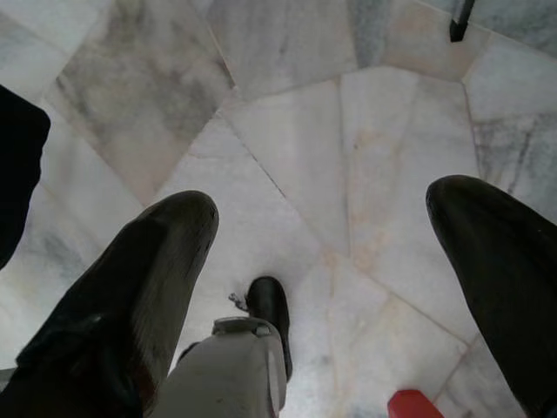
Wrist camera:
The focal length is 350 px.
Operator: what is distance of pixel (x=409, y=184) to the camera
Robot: 64.7 cm.
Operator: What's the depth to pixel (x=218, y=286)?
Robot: 65.7 cm.
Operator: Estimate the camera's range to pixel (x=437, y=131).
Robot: 64.9 cm.
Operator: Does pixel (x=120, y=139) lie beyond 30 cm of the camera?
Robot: Yep.
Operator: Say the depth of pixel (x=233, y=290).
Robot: 65.5 cm.
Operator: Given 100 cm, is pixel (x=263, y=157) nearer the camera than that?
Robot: Yep.
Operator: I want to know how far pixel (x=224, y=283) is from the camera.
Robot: 65.7 cm.
